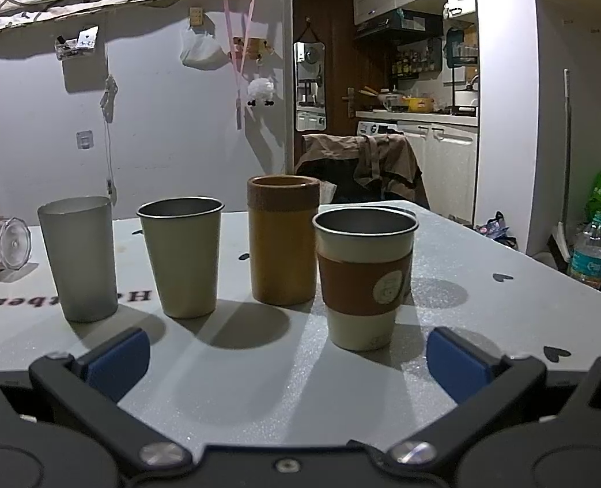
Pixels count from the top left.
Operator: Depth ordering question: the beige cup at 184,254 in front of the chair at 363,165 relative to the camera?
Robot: yes
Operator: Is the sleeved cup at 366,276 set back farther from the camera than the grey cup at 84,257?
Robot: no
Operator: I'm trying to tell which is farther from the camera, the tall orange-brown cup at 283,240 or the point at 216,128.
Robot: the point at 216,128
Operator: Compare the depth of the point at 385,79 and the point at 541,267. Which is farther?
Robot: the point at 385,79
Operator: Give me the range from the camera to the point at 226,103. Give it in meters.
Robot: approximately 1.27 metres
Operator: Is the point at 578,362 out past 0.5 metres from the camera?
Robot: no
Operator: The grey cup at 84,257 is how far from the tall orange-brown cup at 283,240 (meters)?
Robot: approximately 0.19 metres
